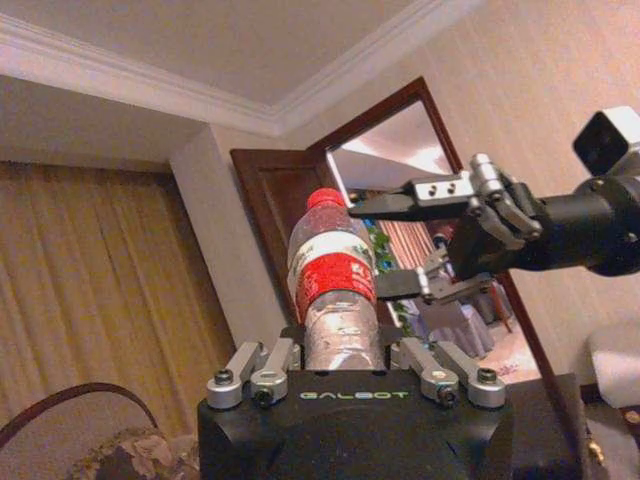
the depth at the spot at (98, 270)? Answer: 233 centimeters
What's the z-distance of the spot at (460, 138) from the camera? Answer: 232 centimeters
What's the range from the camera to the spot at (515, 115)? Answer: 215 centimeters
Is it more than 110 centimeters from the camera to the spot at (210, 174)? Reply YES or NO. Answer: YES
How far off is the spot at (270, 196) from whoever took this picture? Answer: 231 centimeters
